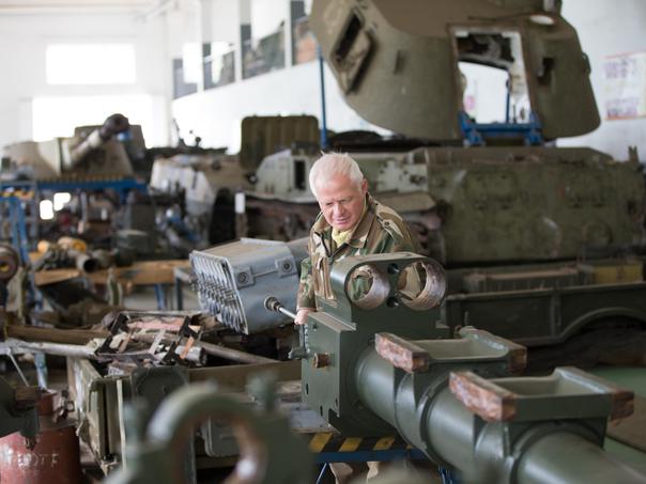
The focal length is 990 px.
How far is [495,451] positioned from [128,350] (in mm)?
3268

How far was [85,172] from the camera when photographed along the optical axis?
13684 mm

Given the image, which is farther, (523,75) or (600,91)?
(600,91)

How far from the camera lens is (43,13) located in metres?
30.4

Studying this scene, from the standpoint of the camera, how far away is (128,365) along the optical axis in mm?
4596

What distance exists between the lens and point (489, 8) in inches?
349

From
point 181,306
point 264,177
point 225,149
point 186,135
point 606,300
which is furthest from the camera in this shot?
point 186,135

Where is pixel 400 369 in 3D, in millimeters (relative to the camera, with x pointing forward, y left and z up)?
(2229, -174, -286)

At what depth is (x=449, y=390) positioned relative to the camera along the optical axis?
6.78 feet

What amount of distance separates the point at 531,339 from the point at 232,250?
2605mm

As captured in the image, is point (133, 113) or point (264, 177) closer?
point (264, 177)

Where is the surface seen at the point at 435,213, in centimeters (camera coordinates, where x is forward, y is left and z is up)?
(719, -82, 21)

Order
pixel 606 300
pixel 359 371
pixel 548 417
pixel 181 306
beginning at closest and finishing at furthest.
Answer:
pixel 548 417 → pixel 359 371 → pixel 606 300 → pixel 181 306

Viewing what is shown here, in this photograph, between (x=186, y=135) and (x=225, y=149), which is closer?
(x=225, y=149)

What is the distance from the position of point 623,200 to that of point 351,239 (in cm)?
479

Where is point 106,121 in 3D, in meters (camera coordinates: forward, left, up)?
(12.16, 2.67, 1.49)

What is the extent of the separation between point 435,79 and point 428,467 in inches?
183

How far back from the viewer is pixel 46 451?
14.3 feet

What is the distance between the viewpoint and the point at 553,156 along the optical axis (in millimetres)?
7840

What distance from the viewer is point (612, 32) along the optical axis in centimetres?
1129

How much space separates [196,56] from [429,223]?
23.5 m

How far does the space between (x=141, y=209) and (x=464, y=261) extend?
540cm

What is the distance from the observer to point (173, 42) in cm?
3078
